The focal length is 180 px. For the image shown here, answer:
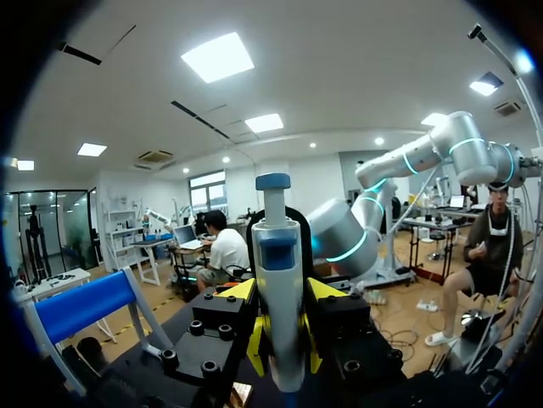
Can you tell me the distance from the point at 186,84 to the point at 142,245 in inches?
100.22

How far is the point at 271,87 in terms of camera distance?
1.932 meters

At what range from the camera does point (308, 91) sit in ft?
6.880

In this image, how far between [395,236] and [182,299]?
15.630 feet

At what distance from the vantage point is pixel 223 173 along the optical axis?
18.167ft

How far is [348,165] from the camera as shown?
5.099 m

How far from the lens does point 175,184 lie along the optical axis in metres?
5.486

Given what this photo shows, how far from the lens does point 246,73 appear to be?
1583 mm

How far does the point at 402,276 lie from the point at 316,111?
9.370ft

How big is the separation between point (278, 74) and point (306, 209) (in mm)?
4007

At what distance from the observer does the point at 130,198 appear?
139.40 inches

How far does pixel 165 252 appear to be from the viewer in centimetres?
419.9

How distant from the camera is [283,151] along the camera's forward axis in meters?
4.686

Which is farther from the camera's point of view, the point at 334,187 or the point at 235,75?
the point at 334,187

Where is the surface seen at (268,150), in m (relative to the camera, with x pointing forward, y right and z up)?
(4.486, -0.307, 1.599)

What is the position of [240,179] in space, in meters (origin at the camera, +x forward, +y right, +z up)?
(5.526, -1.254, 1.032)

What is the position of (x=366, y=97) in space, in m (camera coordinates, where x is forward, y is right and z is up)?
(2.158, 1.353, 1.802)

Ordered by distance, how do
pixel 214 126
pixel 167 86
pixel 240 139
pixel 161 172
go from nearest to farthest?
pixel 167 86 → pixel 214 126 → pixel 240 139 → pixel 161 172

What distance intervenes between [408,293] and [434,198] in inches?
130.70

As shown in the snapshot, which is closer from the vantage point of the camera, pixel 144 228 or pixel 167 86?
pixel 167 86

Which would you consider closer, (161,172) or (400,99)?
(400,99)

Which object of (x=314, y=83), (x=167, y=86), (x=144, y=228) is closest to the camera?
(x=167, y=86)

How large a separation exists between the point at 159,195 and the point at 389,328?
240.16 inches
